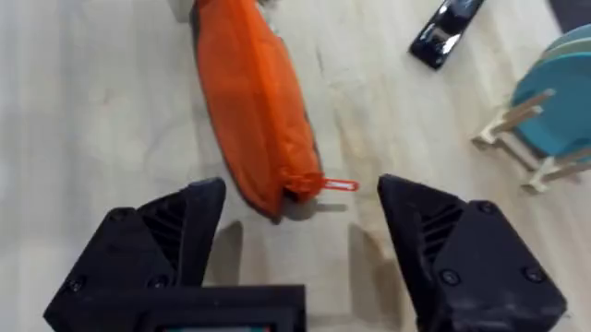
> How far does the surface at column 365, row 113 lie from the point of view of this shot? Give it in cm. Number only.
35
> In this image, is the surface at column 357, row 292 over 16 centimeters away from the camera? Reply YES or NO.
YES
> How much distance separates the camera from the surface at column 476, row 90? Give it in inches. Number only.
15
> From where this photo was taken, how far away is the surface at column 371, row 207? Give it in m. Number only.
0.32
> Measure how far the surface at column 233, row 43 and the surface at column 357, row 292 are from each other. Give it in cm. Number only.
23
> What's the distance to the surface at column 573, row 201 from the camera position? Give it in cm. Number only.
35
